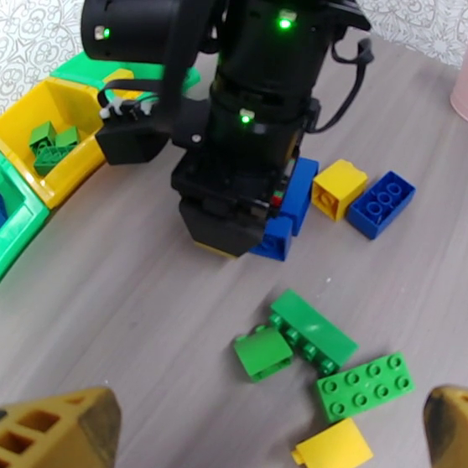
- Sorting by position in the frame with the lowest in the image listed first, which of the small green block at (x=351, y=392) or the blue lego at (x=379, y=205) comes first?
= the small green block
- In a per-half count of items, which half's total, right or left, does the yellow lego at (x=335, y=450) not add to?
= left
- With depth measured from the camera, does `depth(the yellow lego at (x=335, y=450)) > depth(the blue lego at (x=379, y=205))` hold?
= no
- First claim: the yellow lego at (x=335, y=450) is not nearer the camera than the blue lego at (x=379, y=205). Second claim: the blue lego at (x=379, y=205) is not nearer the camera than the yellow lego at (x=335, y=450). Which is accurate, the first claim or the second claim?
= the second claim
